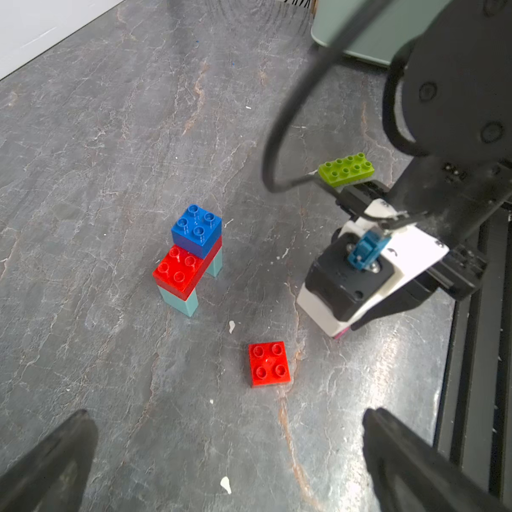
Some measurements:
If the arm must grab whichever item is horizontally nearer the right edge of the image, which does it take, the partly built giraffe @ (187, 261) or the long lime brick @ (347, 167)?

The long lime brick

A bar sliding in from the right side of the image would reach which one last, the long lime brick @ (347, 167) or the blue brick @ (196, 229)?

The blue brick

